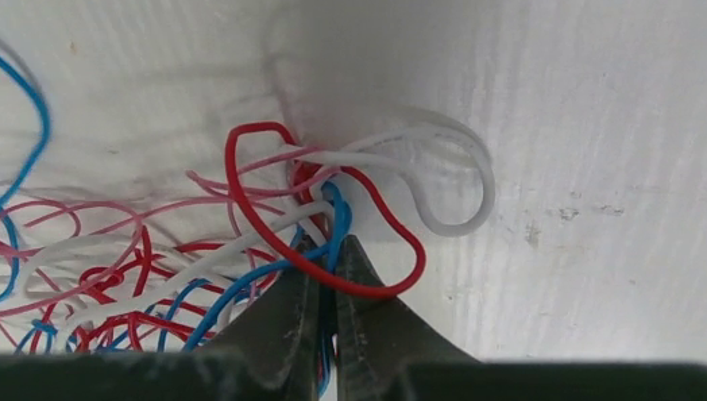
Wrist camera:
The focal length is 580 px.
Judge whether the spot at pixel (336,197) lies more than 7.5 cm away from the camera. Yep.
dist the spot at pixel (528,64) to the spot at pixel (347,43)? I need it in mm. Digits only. 34
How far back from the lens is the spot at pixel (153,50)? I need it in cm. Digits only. 11.3
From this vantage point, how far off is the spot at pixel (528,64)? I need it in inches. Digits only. 4.2
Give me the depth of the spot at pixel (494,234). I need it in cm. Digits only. 14.8
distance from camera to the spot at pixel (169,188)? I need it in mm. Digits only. 145
